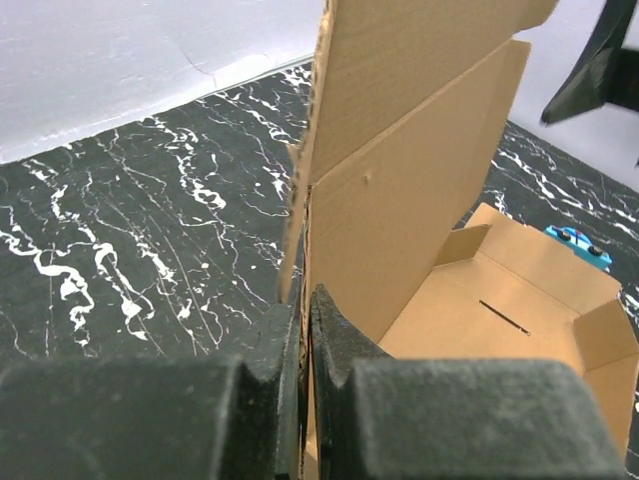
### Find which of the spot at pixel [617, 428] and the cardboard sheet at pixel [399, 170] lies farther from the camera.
spot at pixel [617, 428]

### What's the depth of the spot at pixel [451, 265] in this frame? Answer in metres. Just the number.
0.446

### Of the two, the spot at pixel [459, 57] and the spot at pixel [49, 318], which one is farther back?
spot at pixel [49, 318]

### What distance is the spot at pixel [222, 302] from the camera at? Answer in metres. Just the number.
0.374

